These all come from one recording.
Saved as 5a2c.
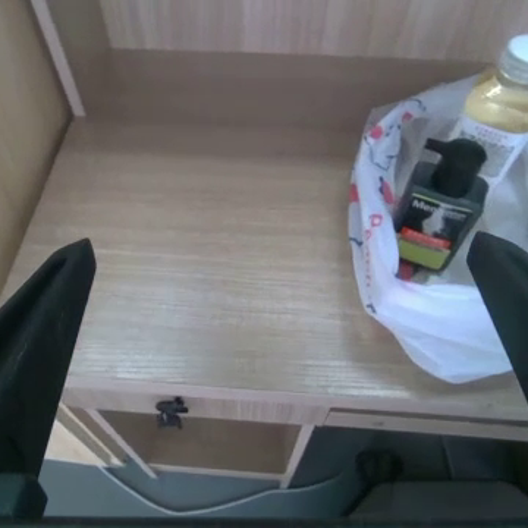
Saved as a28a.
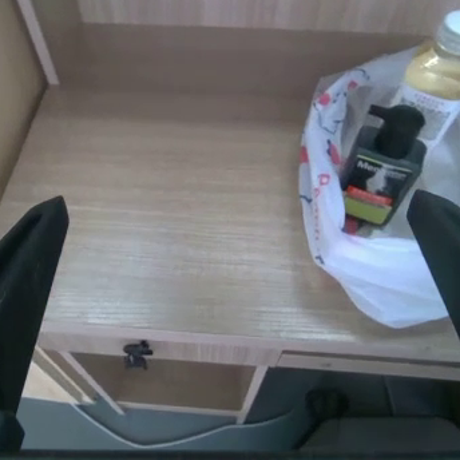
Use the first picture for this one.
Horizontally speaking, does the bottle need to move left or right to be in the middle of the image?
left
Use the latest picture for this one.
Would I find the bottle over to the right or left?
right
